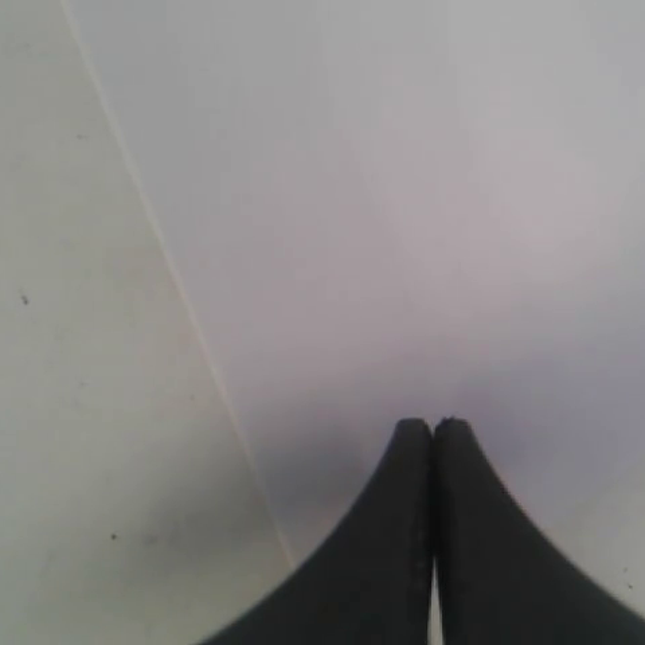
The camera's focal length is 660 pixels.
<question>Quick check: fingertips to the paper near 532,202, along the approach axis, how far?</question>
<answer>Moving straight along its axis, the tool tip reaches the level of the paper near 532,202 after 48 millimeters.</answer>
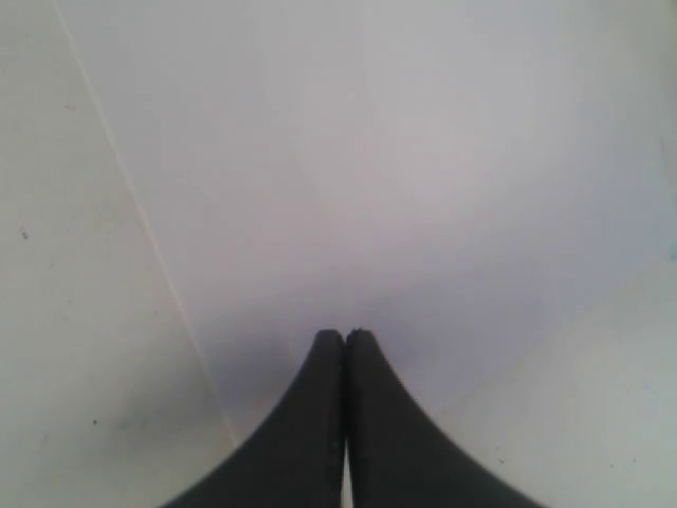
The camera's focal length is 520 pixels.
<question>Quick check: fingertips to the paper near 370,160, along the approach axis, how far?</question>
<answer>Moving straight along its axis, the tool tip reaches the level of the paper near 370,160 after 39 millimeters.</answer>
